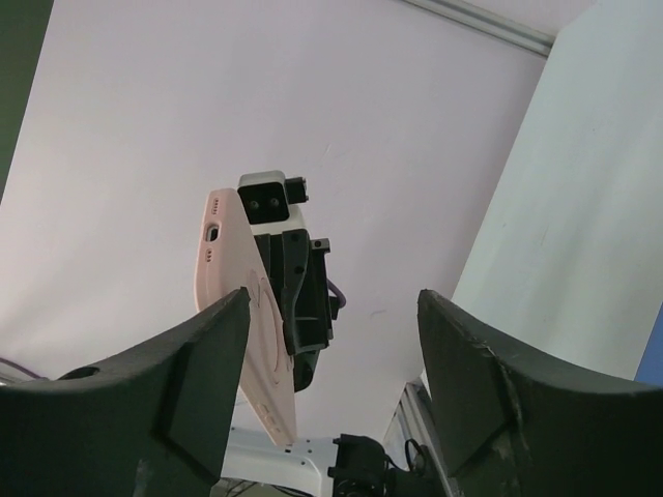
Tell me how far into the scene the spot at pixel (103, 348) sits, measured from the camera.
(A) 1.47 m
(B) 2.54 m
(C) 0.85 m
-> (C) 0.85 m
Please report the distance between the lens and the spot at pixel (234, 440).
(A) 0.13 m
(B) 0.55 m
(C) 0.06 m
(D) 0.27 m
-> (B) 0.55 m
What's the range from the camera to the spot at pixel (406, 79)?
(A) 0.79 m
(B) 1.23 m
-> (A) 0.79 m
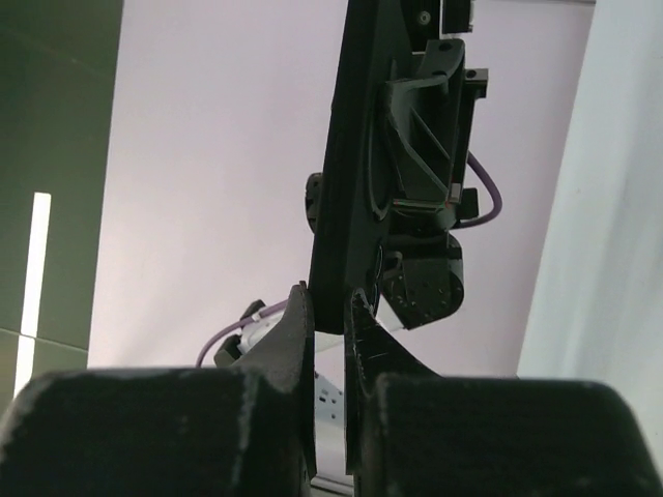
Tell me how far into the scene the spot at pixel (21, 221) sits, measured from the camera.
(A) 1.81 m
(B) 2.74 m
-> (A) 1.81 m
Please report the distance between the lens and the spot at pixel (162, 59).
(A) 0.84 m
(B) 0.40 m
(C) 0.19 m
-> (A) 0.84 m
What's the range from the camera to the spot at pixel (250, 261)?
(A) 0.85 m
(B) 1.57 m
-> (A) 0.85 m
